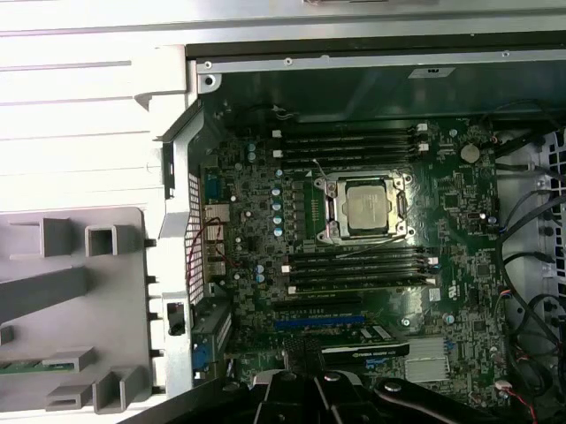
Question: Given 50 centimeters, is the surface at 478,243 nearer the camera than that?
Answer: yes

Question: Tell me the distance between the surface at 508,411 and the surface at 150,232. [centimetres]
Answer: 42.1 centimeters

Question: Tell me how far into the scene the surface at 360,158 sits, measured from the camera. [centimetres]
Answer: 36.3 centimeters

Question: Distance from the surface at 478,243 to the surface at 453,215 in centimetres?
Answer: 4.0 centimeters

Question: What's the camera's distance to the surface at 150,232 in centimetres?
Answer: 38.0 centimeters

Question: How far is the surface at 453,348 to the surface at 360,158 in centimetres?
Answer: 22.0 centimeters

